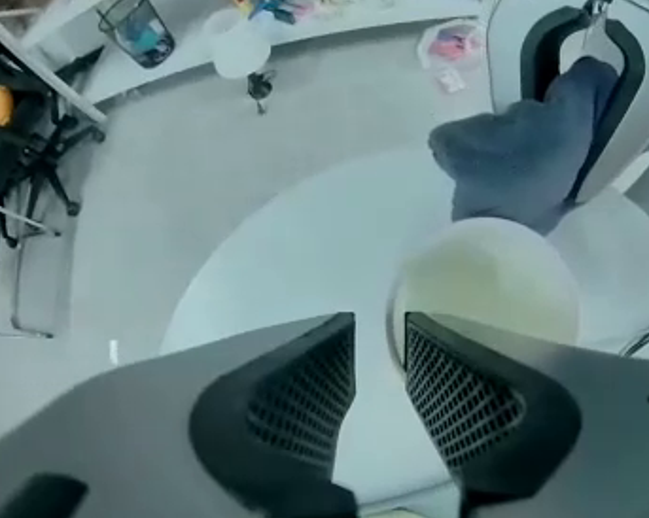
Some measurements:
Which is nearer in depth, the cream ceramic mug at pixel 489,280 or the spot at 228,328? The cream ceramic mug at pixel 489,280.
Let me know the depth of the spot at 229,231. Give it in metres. 0.987 metres.
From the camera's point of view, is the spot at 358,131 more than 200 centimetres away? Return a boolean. False
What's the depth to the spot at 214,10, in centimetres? 95.1 centimetres.
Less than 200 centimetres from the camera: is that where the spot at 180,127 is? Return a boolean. True
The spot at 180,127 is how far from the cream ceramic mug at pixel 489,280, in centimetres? 133.4 centimetres.
